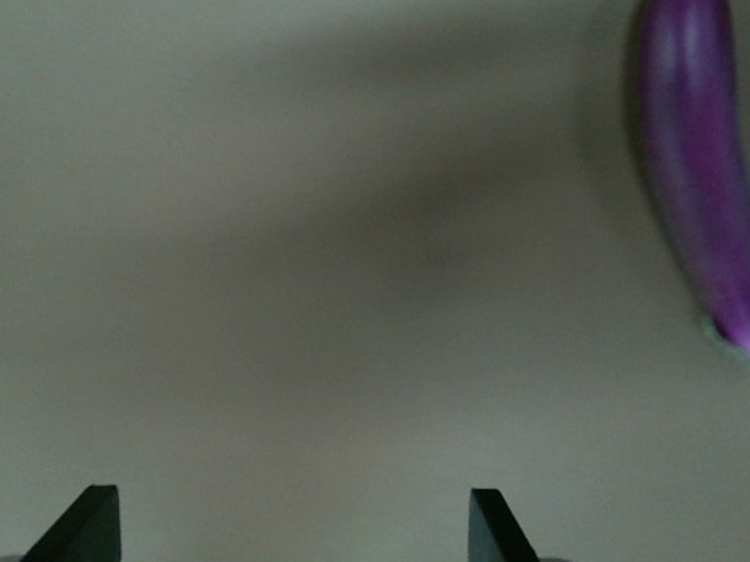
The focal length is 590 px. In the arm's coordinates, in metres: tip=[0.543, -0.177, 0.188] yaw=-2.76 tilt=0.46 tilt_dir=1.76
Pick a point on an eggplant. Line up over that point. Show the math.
Eggplant: at (718, 163)
Going straight down, the gripper lands at: (346, 209)
Offset right in the picture ≈ 0.176 m
Offset up in the picture ≈ 0.040 m
Picture right, in the arm's axes = (cos(yaw), sin(yaw)) = (cos(-2.76), sin(-2.76)) = (-0.928, -0.372)
Picture up, in the arm's axes = (-sin(yaw), cos(yaw)) = (0.372, -0.928)
Move = offset right * picture right + offset up * picture up = 0.176 * (-0.928, -0.372) + 0.040 * (0.372, -0.928) = (-0.148, -0.103) m
Target = tip + move = (0.543, -0.177) + (-0.148, -0.103) = (0.395, -0.280) m
Length of the move = sqrt((-0.148)^2 + (-0.103)^2) = 0.180 m
Lined up to begin with (within 0.02 m)? 0.180 >= 0.02, so no
